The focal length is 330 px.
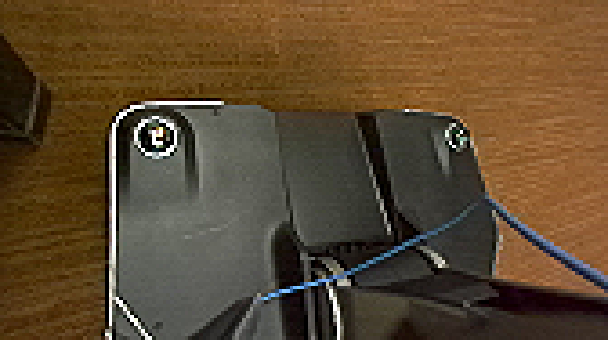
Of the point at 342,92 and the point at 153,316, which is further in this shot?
the point at 342,92

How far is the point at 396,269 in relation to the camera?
16.28 inches

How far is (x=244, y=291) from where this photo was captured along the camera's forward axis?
0.425 m

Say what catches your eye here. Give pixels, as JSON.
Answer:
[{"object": "thin blue cable", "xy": [544, 240]}]

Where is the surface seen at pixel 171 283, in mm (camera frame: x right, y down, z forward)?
(-163, 141, 405)

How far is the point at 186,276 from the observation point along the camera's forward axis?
16.24 inches

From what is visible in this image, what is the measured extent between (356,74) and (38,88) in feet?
2.174

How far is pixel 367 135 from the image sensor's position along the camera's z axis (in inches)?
24.03

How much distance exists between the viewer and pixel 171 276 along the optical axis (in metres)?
0.407

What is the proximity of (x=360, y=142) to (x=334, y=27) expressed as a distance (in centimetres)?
41.9

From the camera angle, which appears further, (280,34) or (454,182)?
(280,34)

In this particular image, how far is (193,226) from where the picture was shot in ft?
1.412

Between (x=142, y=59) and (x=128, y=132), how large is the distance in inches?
16.14

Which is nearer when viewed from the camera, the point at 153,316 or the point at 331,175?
the point at 153,316

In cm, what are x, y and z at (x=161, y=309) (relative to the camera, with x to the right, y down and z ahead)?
(-17.1, 16.8, 39.4)

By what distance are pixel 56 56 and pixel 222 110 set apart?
0.471 metres

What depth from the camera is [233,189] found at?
18.06 inches

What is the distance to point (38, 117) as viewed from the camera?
1.976 feet
